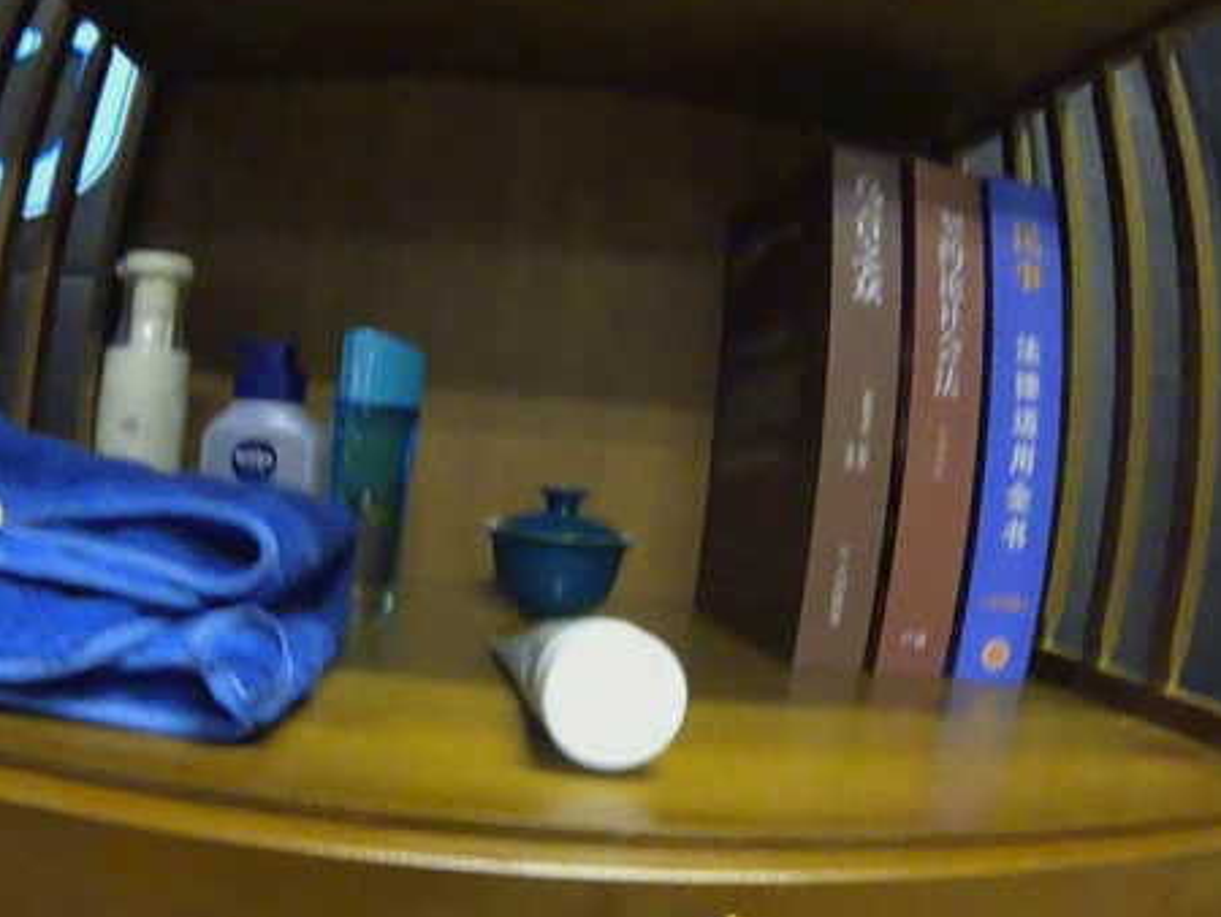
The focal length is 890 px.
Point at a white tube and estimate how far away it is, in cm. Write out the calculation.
Position in the image: (590, 666)
Edges: (538, 720), (663, 643)
Span in the image = sqrt((663 - 538)^2 + (720 - 643)^2) = 147 px
Actual span ≈ 3.8 cm
Depth = focal length * actual span / span in the image = 890 * 3.8 / 147 = 23.0 cm
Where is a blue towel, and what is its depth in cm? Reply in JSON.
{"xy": [9, 584], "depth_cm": 20.5}
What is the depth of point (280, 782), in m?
0.19
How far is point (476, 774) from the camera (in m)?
0.21
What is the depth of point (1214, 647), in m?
0.63
